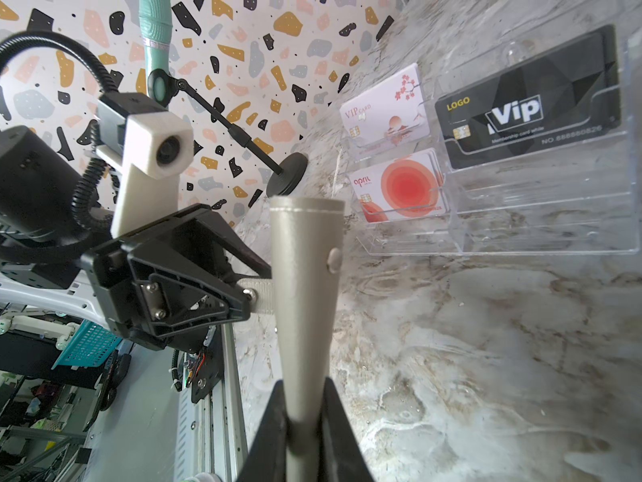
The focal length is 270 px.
the surface at <112, 403> or the surface at <622, 357> nearer to camera
Reply in plain English.
Answer: For the surface at <112, 403> versus the surface at <622, 357>, closer to the camera is the surface at <622, 357>.
How far away does the surface at <137, 194> sit from the point where this was shot? Reply in plain English.
Answer: In camera coordinates, the surface at <137, 194> has a depth of 16.9 centimetres.
what is distance of the surface at <556, 403> to the camera
Reply in plain English.
Answer: The distance from the camera to the surface at <556, 403> is 16.6 centimetres.
Camera-to-surface at <494, 389> range? Reply in plain English.
Answer: By my estimate, the surface at <494, 389> is 18.7 centimetres from the camera.
Where along the depth axis is the surface at <468, 129>, counting from the camera? Reply in plain English.
Answer: The camera sees the surface at <468, 129> at a depth of 21.2 centimetres.
The surface at <494, 389> is how far from the surface at <622, 357>? Reply in plain English.
Answer: Between the surface at <622, 357> and the surface at <494, 389>, the distance is 6.6 centimetres.
